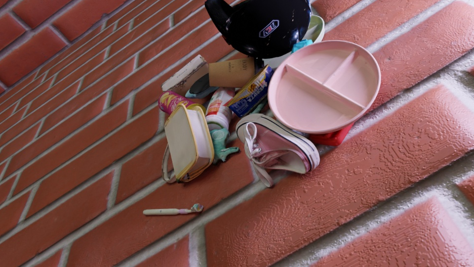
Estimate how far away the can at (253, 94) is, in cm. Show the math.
Opposite edges: (232, 112), (273, 70)
True span ≈ 14.4 cm
Apparent span = √((273 - 232)² + (112 - 70)²) = 59 px
Focal length ≈ 450 px
Depth = focal length × true span / apparent span = 450 × 14.4 / 59 = 109.8 cm
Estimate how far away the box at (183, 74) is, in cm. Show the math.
Opposite edges: (163, 91), (204, 58)
True span ≈ 16.8 cm
Apparent span = √((204 - 163)² + (91 - 58)²) = 53 px
Depth = focal length × true span / apparent span = 450 × 16.8 / 53 = 142.6 cm
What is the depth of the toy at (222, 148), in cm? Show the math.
Opposite edges: (219, 129), (224, 161)
True span ≈ 7.7 cm
Apparent span = √((224 - 219)² + (161 - 129)²) = 32 px
Depth = focal length × true span / apparent span = 450 × 7.7 / 32 = 108.3 cm
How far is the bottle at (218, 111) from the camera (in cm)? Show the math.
Opposite edges: (221, 88), (217, 129)
True span ≈ 10.9 cm
Apparent span = √((221 - 217)² + (129 - 88)²) = 41 px
Depth = focal length × true span / apparent span = 450 × 10.9 / 41 = 119.6 cm
